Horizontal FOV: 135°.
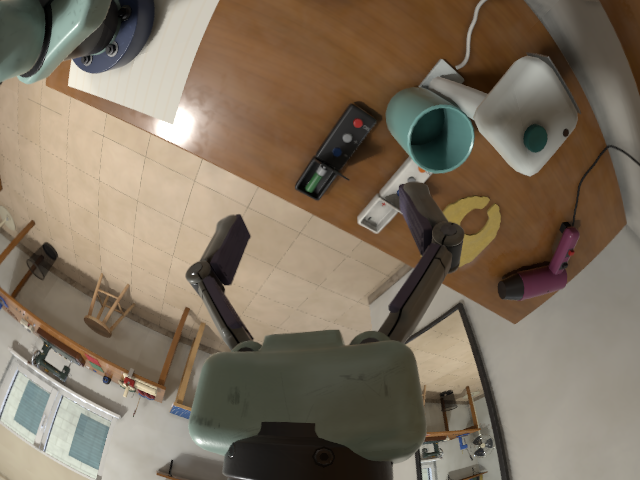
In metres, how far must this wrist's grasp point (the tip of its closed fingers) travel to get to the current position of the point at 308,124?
0.31

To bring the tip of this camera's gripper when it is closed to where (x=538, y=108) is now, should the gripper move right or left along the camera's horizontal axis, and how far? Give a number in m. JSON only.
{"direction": "right", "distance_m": 0.169}

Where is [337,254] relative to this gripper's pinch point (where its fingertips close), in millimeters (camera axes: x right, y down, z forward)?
(106, 99, 1514)

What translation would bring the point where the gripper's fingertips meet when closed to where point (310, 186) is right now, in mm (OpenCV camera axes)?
(-15, -77, 314)

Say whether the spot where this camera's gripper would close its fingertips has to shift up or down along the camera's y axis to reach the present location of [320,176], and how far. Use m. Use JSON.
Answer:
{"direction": "up", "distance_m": 0.091}

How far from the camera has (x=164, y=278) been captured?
6.100 feet

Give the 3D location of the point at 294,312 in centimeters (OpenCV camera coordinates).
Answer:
(-19.6, 55.8, 204.1)

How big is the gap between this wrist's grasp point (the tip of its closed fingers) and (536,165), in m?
0.20

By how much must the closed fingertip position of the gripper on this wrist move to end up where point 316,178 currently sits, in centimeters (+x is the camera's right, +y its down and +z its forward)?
(-0.5, -8.8, 30.4)

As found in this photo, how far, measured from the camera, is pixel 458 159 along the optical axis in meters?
0.30

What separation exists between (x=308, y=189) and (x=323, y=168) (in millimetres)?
45

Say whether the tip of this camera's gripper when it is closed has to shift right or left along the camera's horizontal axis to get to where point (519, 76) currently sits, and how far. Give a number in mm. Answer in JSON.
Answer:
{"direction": "right", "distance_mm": 154}

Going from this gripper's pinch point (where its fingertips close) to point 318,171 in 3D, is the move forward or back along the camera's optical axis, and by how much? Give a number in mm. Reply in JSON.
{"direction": "forward", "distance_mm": 298}

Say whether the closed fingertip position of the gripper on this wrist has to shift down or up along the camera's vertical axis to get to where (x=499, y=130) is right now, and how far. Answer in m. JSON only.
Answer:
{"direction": "up", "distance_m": 0.072}

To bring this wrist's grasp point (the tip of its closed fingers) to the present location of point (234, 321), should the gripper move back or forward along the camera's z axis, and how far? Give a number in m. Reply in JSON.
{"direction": "back", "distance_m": 0.048}

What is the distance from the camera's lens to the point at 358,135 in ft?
1.26

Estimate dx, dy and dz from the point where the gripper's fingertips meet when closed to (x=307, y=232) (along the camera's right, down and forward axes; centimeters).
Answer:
(-7.1, -3.1, 141.3)

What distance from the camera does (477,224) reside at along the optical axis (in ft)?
1.64
